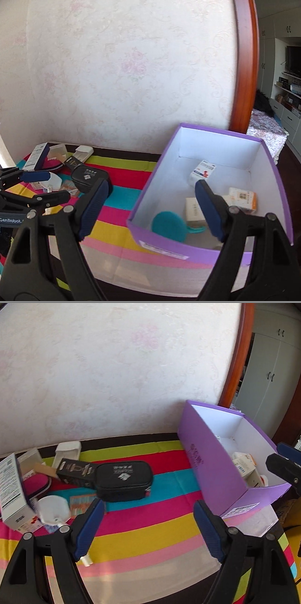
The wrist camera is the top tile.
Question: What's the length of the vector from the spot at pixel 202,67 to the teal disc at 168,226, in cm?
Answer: 35.7

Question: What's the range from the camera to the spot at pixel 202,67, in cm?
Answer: 29.1

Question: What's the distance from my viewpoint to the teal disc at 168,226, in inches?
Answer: 8.9

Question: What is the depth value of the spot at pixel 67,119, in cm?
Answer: 48.1

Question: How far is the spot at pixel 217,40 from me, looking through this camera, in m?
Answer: 0.236

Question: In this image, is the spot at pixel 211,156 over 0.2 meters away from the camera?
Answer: yes

